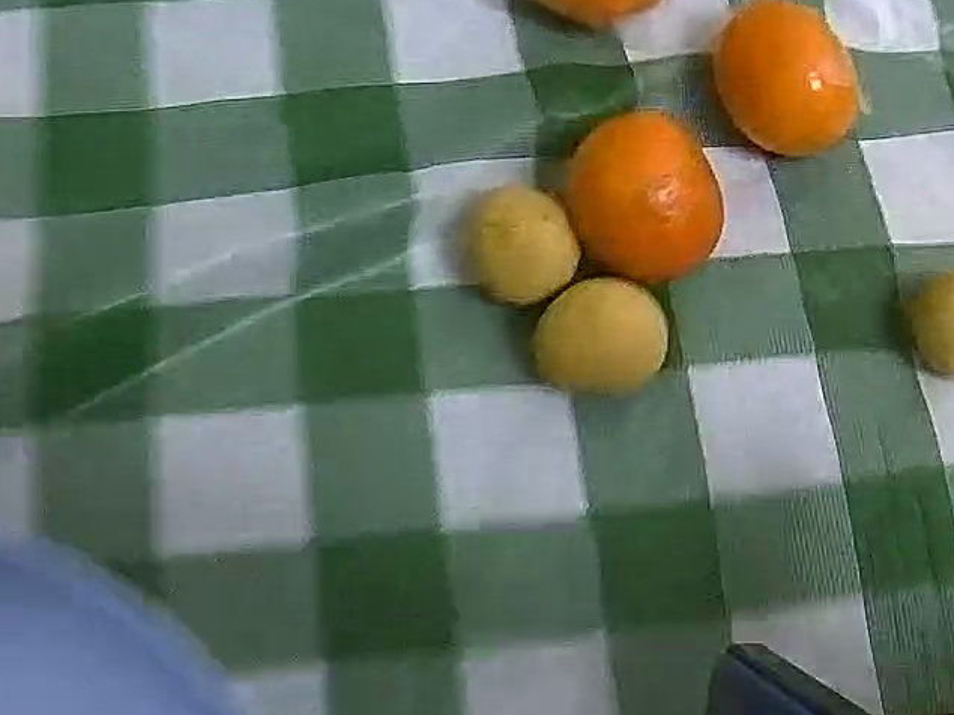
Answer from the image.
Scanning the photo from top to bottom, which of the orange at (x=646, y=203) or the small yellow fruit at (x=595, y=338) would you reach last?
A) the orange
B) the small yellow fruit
B
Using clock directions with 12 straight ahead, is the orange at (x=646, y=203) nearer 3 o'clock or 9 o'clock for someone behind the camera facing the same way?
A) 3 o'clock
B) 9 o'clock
A
